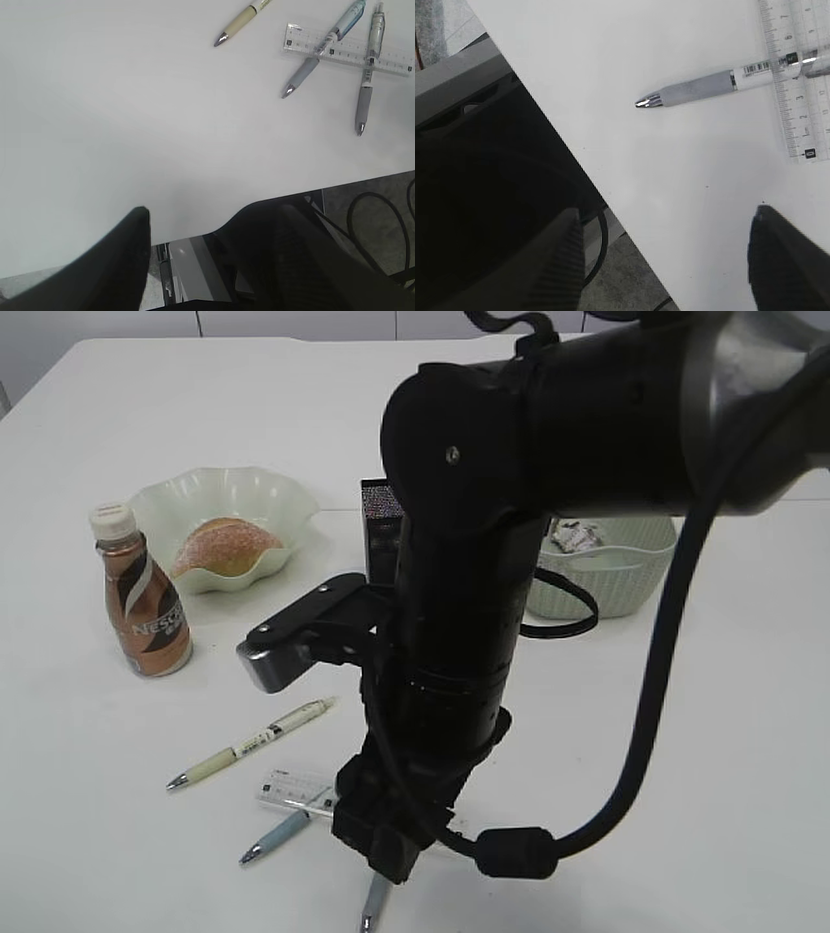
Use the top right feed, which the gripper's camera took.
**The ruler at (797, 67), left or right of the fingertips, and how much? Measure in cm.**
6.8 centimeters to the right

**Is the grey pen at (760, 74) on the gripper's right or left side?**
Right

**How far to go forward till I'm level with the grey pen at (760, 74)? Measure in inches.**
3.5 inches

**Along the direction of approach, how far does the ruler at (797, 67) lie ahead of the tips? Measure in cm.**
8.7 centimeters

